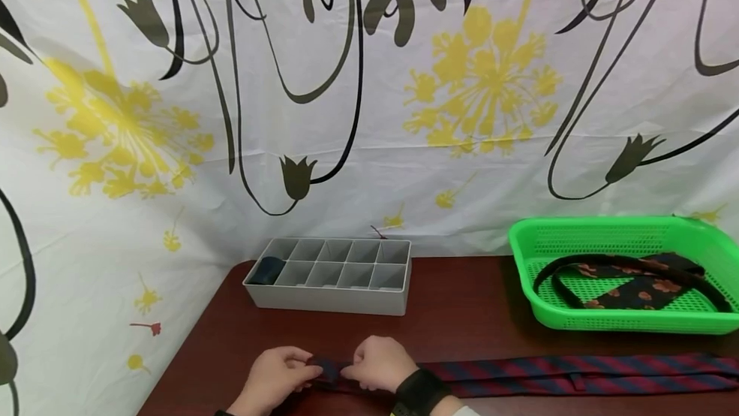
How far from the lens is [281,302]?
0.670 m

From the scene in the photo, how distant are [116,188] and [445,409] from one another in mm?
586

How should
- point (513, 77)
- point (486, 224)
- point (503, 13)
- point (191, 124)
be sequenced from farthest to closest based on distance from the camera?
1. point (486, 224)
2. point (191, 124)
3. point (513, 77)
4. point (503, 13)

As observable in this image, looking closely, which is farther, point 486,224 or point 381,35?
point 486,224

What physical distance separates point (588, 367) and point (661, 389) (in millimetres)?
96

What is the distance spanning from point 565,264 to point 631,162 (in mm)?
238

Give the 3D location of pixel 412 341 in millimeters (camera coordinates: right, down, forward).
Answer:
(75, 261, 600)

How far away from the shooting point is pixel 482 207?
0.688 metres

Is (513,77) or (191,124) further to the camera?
(191,124)

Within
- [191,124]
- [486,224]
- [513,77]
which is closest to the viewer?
[513,77]

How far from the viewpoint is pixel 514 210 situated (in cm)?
69.1

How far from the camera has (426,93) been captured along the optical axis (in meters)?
0.560

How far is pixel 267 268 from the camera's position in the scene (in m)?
0.695

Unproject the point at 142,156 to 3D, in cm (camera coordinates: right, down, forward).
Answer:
(-34.0, -8.4, 55.7)

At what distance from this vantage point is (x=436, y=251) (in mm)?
762

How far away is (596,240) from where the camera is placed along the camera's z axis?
70.0 cm

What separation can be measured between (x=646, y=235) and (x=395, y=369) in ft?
1.934

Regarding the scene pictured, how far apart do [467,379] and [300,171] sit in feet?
1.574

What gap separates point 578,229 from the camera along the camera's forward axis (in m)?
0.700

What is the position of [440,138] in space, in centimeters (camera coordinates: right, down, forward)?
(12.0, -12.9, 60.0)

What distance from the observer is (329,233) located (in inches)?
29.67

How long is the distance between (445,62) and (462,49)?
0.096 ft
